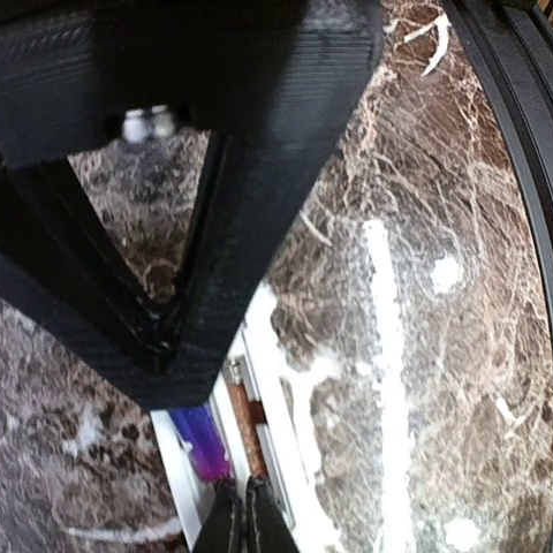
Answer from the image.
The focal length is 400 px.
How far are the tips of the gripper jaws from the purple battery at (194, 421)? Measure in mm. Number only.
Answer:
24
